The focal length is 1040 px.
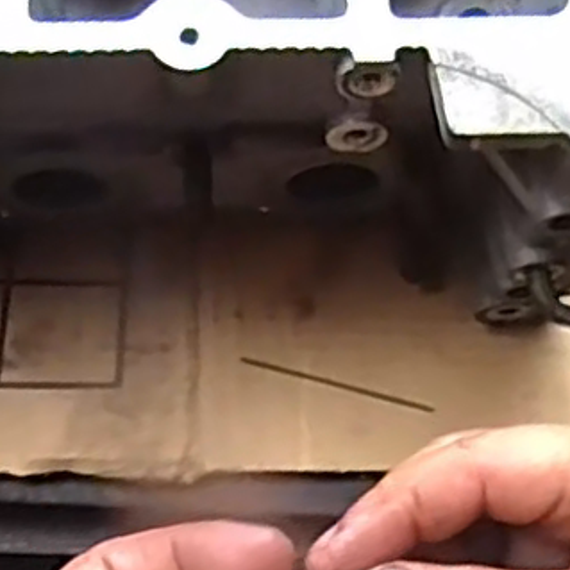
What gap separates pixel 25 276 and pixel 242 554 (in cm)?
17.2

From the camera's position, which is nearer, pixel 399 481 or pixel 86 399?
pixel 399 481

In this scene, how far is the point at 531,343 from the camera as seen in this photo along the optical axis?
389mm

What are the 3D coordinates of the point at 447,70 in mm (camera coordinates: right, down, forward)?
(43, -56, 274)

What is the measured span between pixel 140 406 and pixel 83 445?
0.02 meters

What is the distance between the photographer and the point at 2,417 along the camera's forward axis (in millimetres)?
368

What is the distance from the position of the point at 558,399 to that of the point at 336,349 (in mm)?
82

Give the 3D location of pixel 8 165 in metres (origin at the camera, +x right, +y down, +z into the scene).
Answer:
(-0.092, -0.040, 0.346)

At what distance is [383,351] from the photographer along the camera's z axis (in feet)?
1.26

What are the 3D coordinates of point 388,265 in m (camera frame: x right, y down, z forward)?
(0.039, -0.007, 0.393)

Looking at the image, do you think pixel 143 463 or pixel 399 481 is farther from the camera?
pixel 143 463

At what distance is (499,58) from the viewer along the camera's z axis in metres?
0.28

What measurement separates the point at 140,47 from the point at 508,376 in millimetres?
188

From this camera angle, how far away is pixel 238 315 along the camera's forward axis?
38.7 cm

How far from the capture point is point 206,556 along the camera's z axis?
0.26 metres

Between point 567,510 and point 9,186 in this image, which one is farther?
point 9,186

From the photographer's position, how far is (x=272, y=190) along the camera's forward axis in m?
0.37

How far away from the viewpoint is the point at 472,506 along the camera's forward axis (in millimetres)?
253

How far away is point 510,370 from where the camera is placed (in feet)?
1.26

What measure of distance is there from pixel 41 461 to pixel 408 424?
0.13 m
